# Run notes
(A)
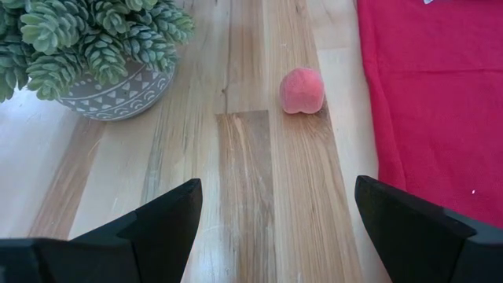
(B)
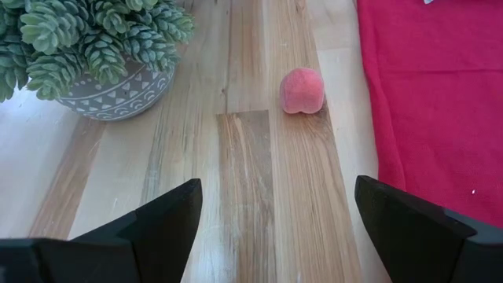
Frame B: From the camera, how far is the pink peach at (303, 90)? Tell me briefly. Somewhere near 0.171 m.
